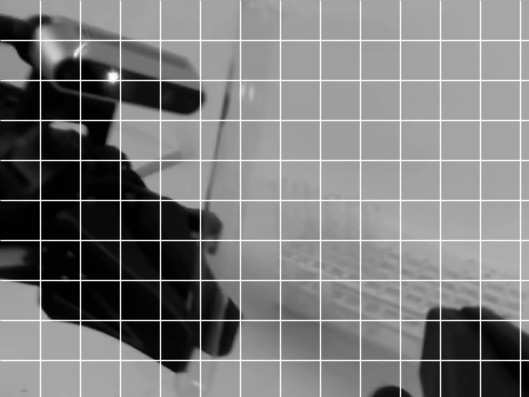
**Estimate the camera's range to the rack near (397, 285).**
0.494m

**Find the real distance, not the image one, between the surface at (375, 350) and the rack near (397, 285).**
0.067m

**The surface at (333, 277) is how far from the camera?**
0.496m

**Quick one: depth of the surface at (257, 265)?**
0.607m

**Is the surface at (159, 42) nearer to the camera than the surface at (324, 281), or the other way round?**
the surface at (324, 281)

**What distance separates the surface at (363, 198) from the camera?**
0.677m

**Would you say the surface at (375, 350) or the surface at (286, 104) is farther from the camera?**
the surface at (286, 104)

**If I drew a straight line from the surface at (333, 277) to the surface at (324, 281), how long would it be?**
0.012m

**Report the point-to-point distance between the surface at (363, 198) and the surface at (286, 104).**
0.170m

